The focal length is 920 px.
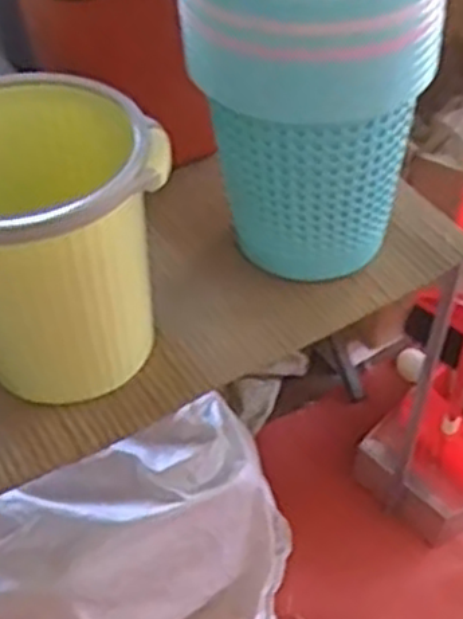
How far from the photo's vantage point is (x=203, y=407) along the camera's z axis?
1441 millimetres

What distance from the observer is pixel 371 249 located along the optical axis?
109.4 cm

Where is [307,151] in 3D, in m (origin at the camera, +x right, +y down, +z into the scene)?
(0.078, -0.160, 0.947)

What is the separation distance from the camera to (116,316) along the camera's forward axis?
3.070 feet

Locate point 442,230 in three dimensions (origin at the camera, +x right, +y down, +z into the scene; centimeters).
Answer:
(25.6, -9.6, 111.2)

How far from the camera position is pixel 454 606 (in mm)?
1513

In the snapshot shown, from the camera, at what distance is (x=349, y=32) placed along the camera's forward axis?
0.862m

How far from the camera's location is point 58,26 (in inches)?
44.51

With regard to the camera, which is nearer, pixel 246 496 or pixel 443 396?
pixel 246 496

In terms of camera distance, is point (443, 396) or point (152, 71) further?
point (443, 396)

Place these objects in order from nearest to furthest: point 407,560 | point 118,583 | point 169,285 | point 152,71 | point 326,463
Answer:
point 169,285, point 152,71, point 118,583, point 407,560, point 326,463

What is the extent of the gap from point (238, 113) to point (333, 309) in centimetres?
25.8

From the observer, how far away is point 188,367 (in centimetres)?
99.2

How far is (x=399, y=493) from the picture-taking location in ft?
5.123

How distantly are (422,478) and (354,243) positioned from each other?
2.267ft

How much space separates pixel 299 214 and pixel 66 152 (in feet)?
0.822

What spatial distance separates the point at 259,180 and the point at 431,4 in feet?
0.815

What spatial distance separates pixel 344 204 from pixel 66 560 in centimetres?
65.1

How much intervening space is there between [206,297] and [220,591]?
0.608 m

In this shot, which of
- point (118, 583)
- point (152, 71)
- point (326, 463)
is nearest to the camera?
point (152, 71)

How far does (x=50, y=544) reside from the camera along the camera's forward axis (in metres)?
1.302

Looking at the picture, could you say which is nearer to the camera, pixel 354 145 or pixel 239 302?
pixel 354 145

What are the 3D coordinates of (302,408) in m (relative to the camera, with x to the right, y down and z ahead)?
(0.143, 0.200, 1.842)
